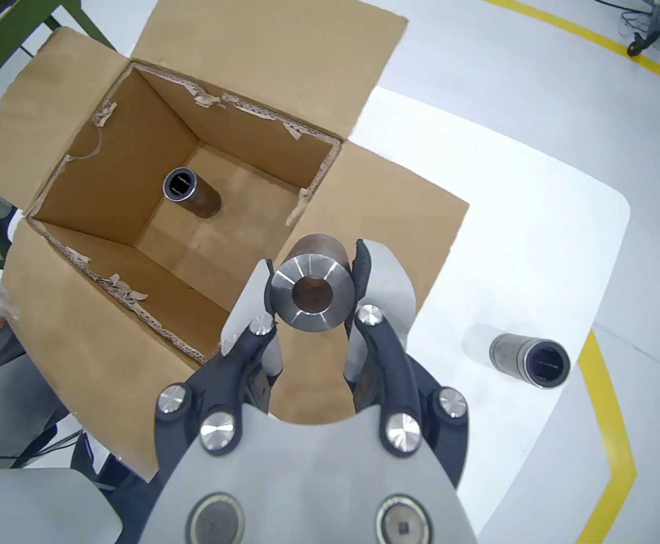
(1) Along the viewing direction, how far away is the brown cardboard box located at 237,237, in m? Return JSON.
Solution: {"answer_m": 0.380}
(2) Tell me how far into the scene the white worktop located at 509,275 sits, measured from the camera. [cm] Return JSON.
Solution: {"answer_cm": 32.1}
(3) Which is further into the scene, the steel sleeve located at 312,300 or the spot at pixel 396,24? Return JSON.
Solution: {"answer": "spot at pixel 396,24"}
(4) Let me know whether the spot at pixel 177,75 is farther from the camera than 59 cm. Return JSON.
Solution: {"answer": false}
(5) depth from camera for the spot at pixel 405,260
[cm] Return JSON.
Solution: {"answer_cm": 19.3}
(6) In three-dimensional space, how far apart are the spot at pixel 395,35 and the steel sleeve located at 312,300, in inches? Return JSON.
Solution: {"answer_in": 9.8}
